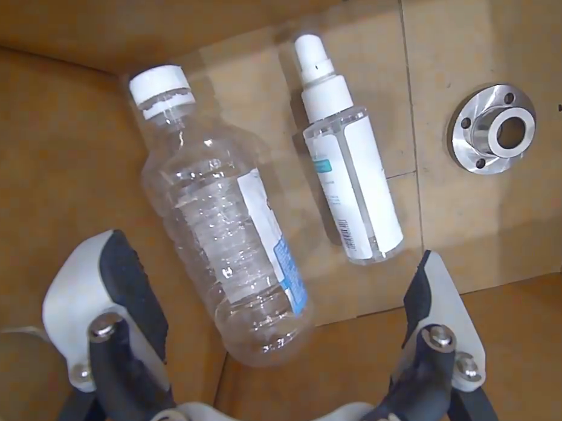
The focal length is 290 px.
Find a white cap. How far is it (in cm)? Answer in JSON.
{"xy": [326, 96], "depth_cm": 16.9}
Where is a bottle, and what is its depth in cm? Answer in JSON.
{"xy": [339, 136], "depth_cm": 17.1}
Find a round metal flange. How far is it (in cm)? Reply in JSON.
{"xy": [492, 129], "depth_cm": 17.3}
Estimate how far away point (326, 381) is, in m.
0.20
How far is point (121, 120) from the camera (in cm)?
18.8
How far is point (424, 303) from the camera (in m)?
0.10
